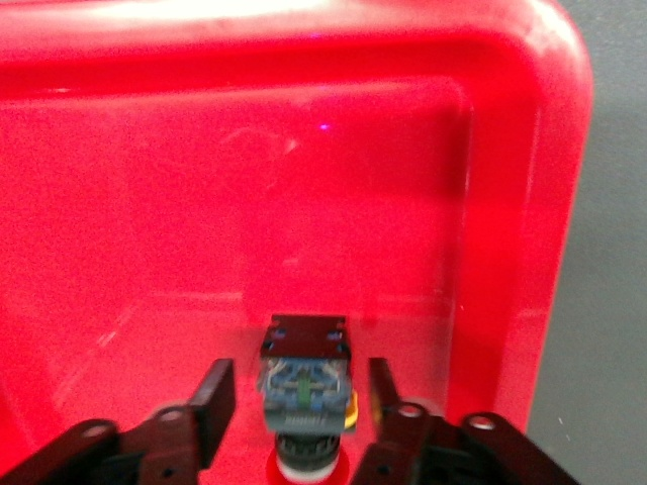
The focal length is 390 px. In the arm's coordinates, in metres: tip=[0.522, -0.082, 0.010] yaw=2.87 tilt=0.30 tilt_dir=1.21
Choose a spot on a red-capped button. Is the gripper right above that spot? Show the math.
Red-capped button: at (305, 357)
Spot straight below the gripper: (302, 394)
Error right in the image ≈ 0.003 m
Error up in the image ≈ 0.026 m
Image right, in the arm's axes = (cos(yaw), sin(yaw)) = (cos(2.87), sin(2.87)) = (-0.963, 0.268)
Image up, in the arm's axes = (-sin(yaw), cos(yaw)) = (-0.268, -0.963)
Move = error right · image right + error up · image up = 0.003 · (-0.963, 0.268) + 0.026 · (-0.268, -0.963) = (-0.010, -0.024) m
New position = tip + move = (0.522, -0.082) + (-0.010, -0.024) = (0.512, -0.106) m
Distance to move = √((-0.010)² + (-0.024)²) = 0.026 m
Lined up (within 0.02 m)? 0.026 ≥ 0.02, so no
